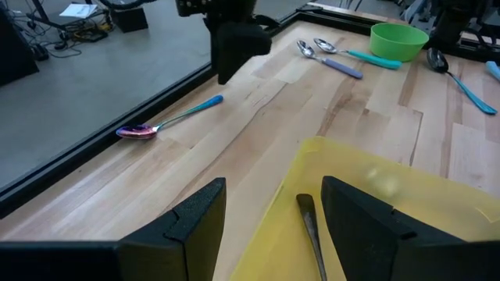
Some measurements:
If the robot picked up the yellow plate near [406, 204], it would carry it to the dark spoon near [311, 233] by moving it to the left in the frame.
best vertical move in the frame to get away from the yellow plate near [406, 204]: up
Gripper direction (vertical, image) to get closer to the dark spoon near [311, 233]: down.
